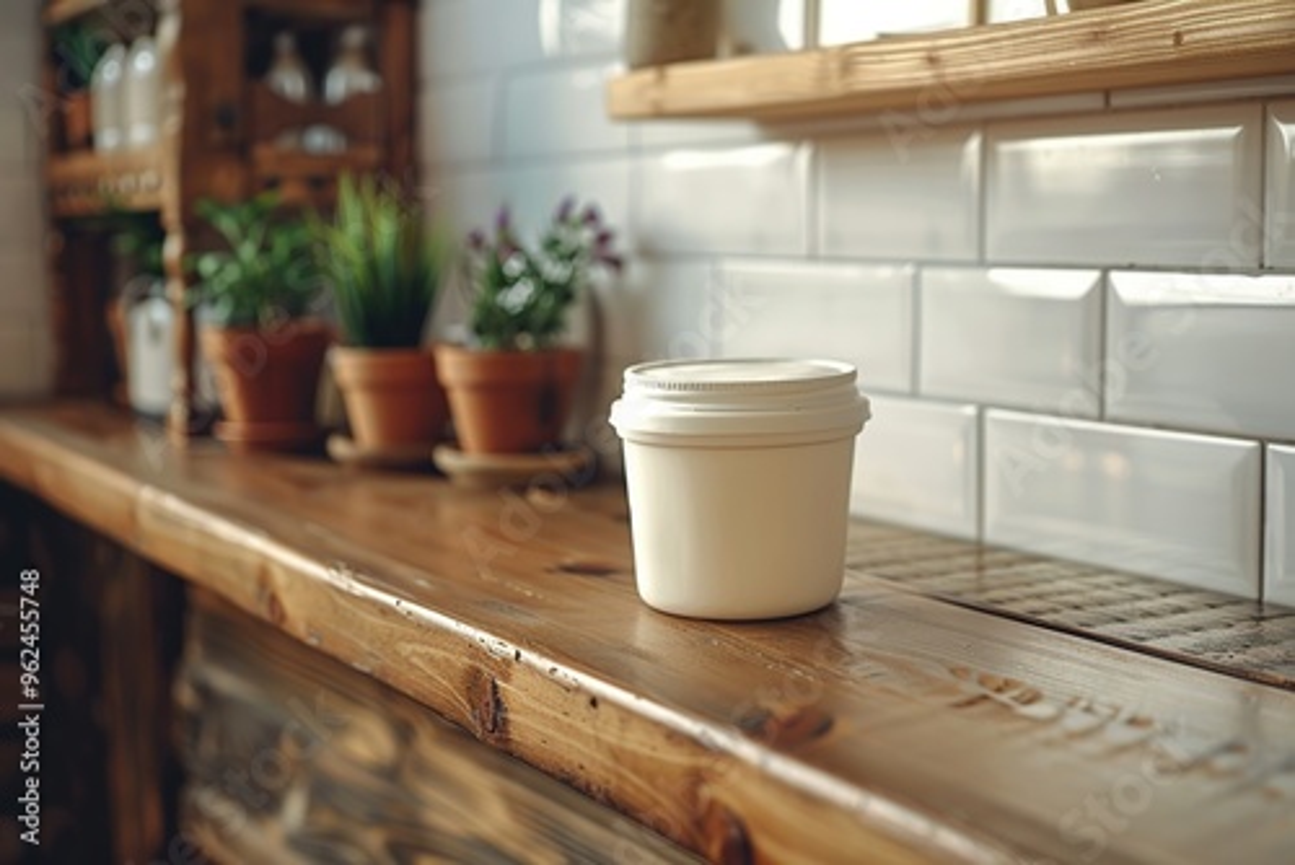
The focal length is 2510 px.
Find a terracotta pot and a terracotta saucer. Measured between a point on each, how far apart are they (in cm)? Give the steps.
Terracotta pot: at (508, 397), depth ≈ 173.9 cm
Terracotta saucer: at (516, 467), depth ≈ 172.1 cm
Difference across the image ≈ 4.9 cm
Depth difference = 173.9 − 172.1 = 1.8 cm
Distance = √(difference across the image² + depth difference²) = √(4.9² + 1.8²) = 5.2 cm
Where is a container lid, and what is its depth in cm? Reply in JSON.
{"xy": [739, 397], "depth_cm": 133.0}
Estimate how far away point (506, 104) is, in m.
1.950
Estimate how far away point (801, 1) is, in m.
1.619
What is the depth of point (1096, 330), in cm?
145.6
